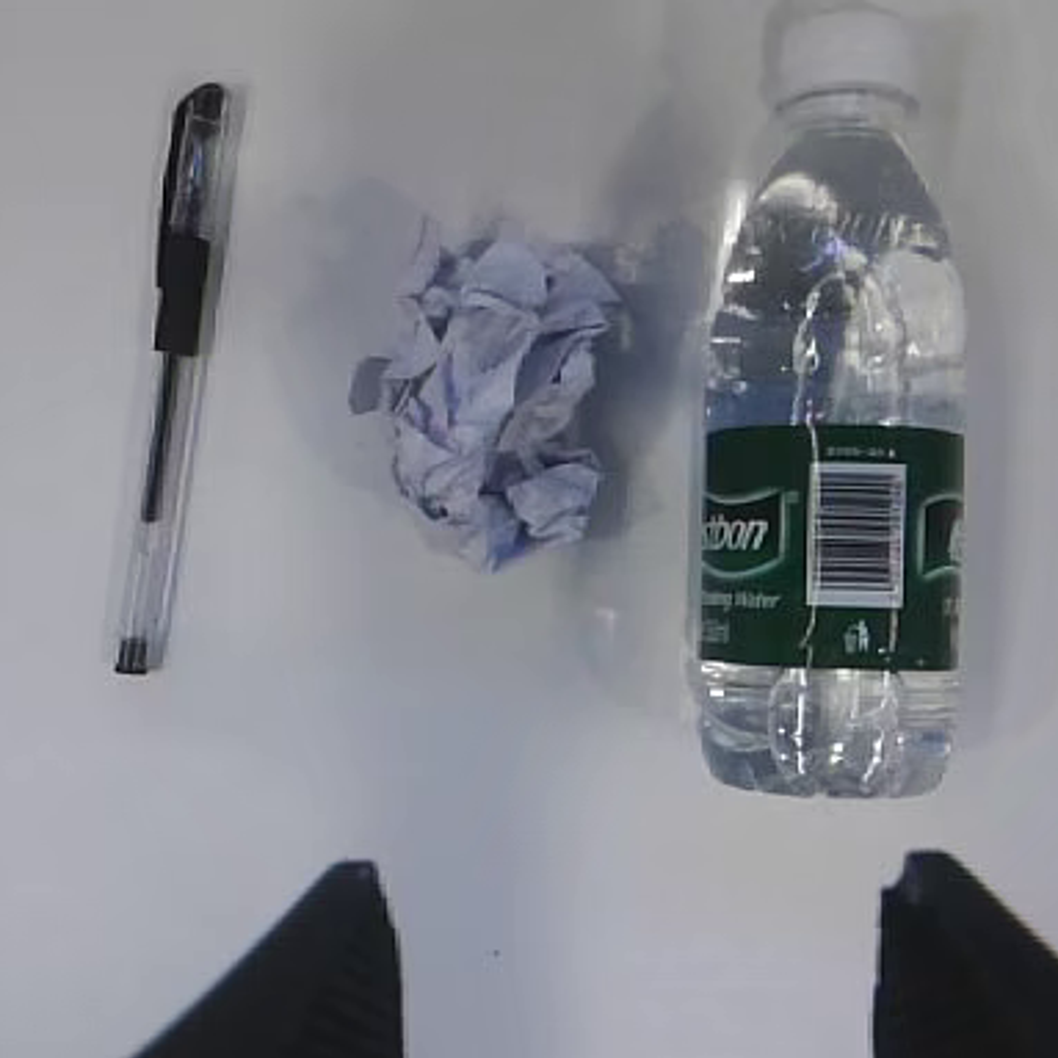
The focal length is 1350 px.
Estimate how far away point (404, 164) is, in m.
0.35
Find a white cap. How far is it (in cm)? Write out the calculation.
Position in the image: (846, 48)
Edges: (779, 57), (917, 54)
Apparent span = sqrt((917 - 779)^2 + (57 - 54)^2) = 138 px
Actual span: about 3.1 cm
Depth = focal length * actual span / apparent span = 1350 * 3.1 / 138 = 30.3 cm
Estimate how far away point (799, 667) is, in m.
0.30
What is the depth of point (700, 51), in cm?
35.0
